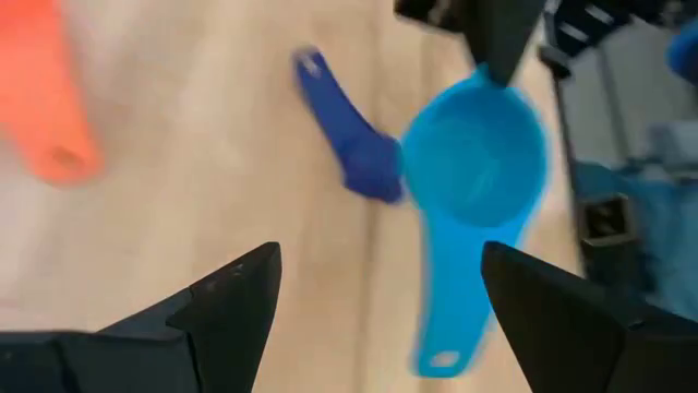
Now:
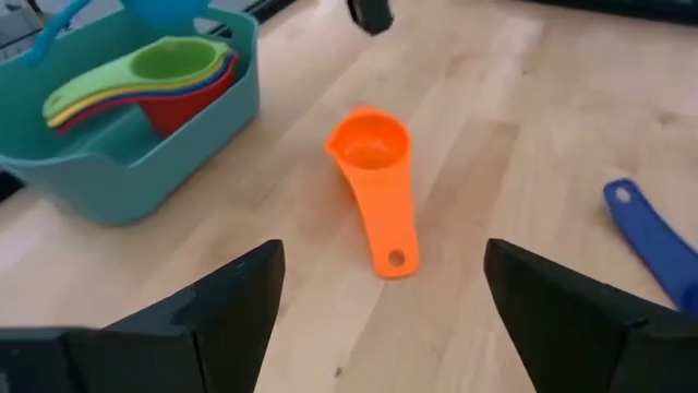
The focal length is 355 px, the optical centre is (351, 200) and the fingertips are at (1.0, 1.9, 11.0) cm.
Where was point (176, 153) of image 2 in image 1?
out of view
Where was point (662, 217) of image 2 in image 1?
[342, 89]
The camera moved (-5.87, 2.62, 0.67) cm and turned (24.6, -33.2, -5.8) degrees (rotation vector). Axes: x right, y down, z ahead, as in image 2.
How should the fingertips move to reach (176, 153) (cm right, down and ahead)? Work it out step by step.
Match in image 1: out of view, so can't triangulate
Depth by eye ~ 25.3 cm
Right of the camera = (x - centre x) * depth / focal length = (176 - 351) * 25.3 / 355 = -12.5 cm
Down from the camera = (y - centre y) * depth / focal length = (153 - 200) * 25.3 / 355 = -3.3 cm
From the fingertips = (right, down, depth) - fingertips = (-12.5, -3.3, 25.3) - (1.0, 1.9, 11.0) = (-13.5, -5.2, 14.3) cm
Between the fingers? no
